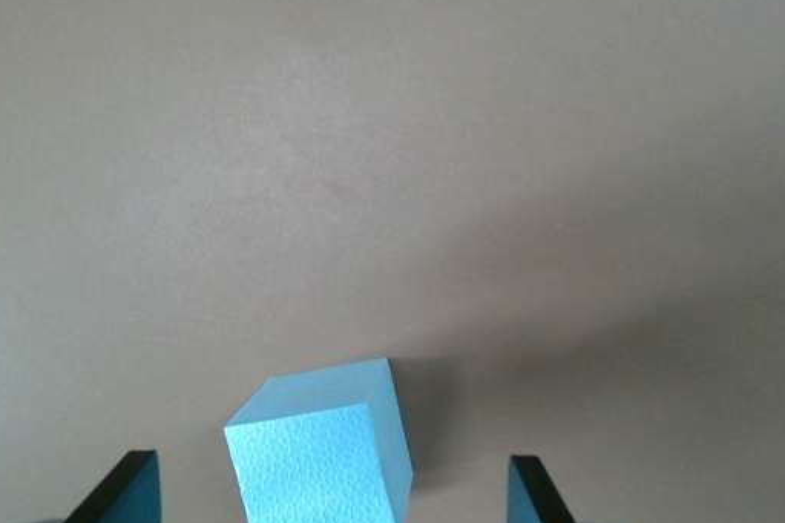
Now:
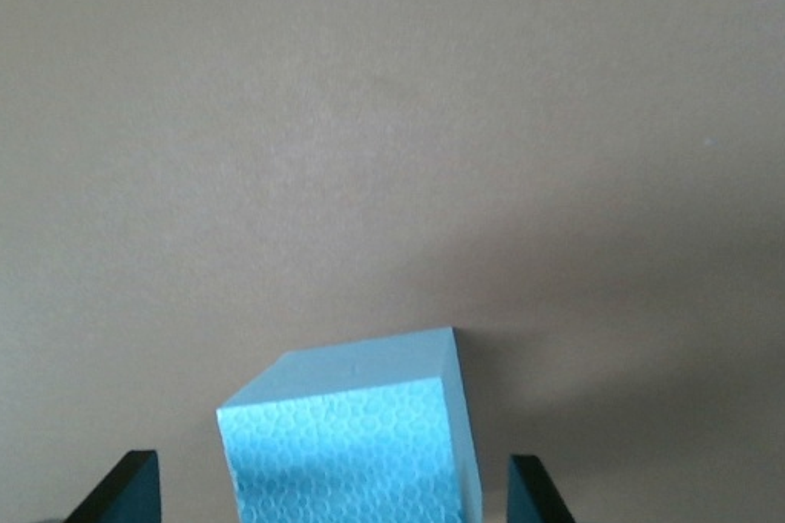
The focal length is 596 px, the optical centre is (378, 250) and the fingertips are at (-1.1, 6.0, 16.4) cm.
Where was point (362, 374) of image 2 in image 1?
[319, 399]
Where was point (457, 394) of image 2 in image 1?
[387, 407]
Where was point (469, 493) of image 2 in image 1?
[390, 474]
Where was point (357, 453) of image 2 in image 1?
[316, 453]
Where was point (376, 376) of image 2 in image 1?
[328, 401]
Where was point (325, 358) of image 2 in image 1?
[297, 383]
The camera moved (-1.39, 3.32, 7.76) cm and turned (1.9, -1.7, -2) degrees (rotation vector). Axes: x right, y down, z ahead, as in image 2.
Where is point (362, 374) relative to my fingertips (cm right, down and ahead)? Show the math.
Match in image 1: (319, 399)
Lens distortion: small
With the camera's turn undone = (319, 399) rotated by (-1.9, 1.7, 2) degrees = (331, 418)
Parallax in y = 418 - 374 = 44 px
Pixels from centre = 418 - 250 = 168 px
Depth = (focal length * move down - pixels from centre * move ahead) / parallax = (596 * 3.32 - 168 * 7.76) / 44 = (1978.72 - 1303.68) / 44 = 675.04 / 44 = 15.3 cm
Right of the camera = (x - centre x) * depth / focal length = (362 - 378) * 15.3 / 596 = -0.4 cm
Down from the camera = (y - centre y) * depth / focal length = (374 - 250) * 15.3 / 596 = 3.2 cm
From the fingertips = (right, down, depth) - fingertips = (-0.4, 3.2, 15.3) - (-1.1, 6.0, 16.4) = (0.7, -2.8, -1.1) cm
Is that point where the fingertips would close? no
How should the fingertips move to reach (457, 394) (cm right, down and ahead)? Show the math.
Match in image 1: (387, 407)
Lens distortion: small
With the camera's turn undone = (387, 407) rotated by (-1.9, 1.7, 2) degrees = (399, 429)
Parallax in x = 399 - 457 = -58 px
Pixels from centre = 399 - 378 = 21 px
Depth = (focal length * move right - pixels from centre * move ahead) / parallax = (596 * (-1.39) - 21 * 7.76) / (-58) = (-828.44 - 162.96) / (-58) = -991.4 / (-58) = 17.1 cm
Right of the camera = (x - centre x) * depth / focal length = (457 - 378) * 17.1 / 596 = 2.3 cm
Down from the camera = (y - centre y) * depth / focal length = (394 - 250) * 17.1 / 596 = 4.1 cm
From the fingertips = (right, down, depth) - fingertips = (2.3, 4.1, 17.1) - (-1.1, 6.0, 16.4) = (3.4, -1.9, 0.7) cm
Is that point where the fingertips would close? maybe
